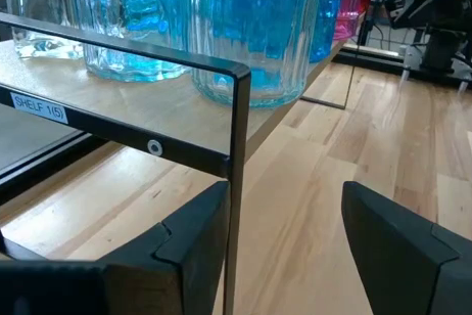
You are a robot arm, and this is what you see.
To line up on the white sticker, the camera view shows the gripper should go up.
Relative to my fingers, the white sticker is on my left.
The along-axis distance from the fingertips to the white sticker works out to 5.9 centimetres.
